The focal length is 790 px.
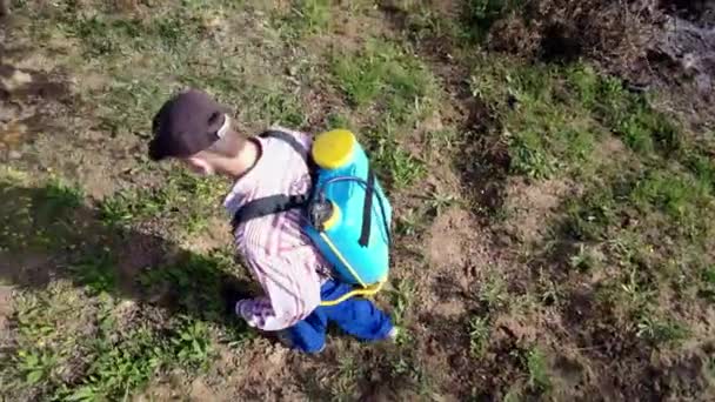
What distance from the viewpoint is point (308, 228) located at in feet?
10.2

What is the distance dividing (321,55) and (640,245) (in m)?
2.39

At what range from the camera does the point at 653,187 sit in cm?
471

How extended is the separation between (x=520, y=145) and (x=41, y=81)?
311cm

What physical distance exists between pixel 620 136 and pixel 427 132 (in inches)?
47.9

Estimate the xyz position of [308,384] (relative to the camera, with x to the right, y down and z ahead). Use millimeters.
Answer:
(-254, 956, 4102)

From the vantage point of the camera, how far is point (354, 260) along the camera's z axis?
3.26 metres

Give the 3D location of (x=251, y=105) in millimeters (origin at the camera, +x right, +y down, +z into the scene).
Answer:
(-688, -620, 5105)

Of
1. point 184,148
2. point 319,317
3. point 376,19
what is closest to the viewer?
point 184,148

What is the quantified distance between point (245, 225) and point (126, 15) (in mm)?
3032

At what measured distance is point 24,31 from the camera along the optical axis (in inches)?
212

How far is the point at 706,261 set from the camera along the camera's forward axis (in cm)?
444

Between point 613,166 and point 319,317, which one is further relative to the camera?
point 613,166

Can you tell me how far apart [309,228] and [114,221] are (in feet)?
6.25

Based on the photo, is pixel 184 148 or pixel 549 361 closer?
pixel 184 148

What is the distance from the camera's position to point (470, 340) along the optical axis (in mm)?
4203

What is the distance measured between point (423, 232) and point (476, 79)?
1228 mm

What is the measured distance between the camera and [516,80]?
5.21m

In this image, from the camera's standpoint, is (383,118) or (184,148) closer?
(184,148)

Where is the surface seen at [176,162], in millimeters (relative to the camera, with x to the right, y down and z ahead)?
(-1103, -234, 4824)

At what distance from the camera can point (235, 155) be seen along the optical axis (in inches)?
114

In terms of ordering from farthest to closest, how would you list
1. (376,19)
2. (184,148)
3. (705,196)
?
(376,19), (705,196), (184,148)

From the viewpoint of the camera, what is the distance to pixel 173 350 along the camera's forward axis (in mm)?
4125
